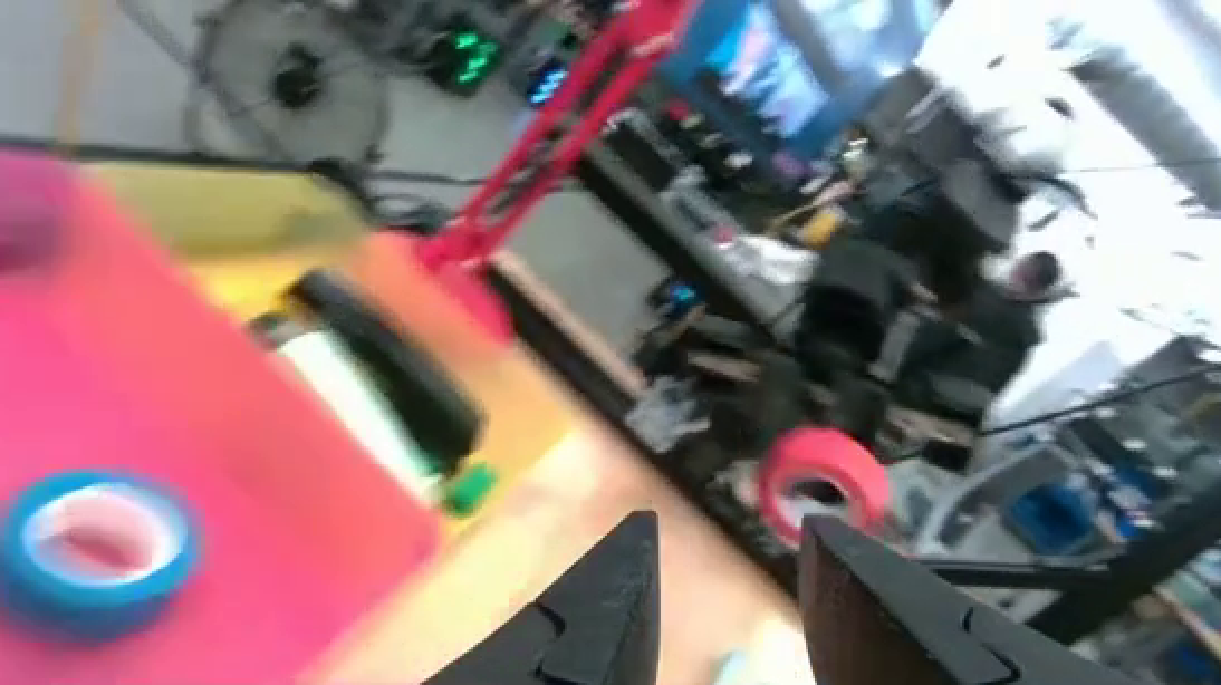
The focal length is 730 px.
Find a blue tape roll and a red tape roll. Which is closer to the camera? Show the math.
Blue tape roll: pixel (88, 599), depth: about 25.0 cm
Red tape roll: pixel (818, 456), depth: about 36.9 cm
Depths: 25.0 < 36.9
Answer: blue tape roll
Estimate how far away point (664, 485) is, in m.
0.721
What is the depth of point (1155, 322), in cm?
413.4
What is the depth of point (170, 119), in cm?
229.9
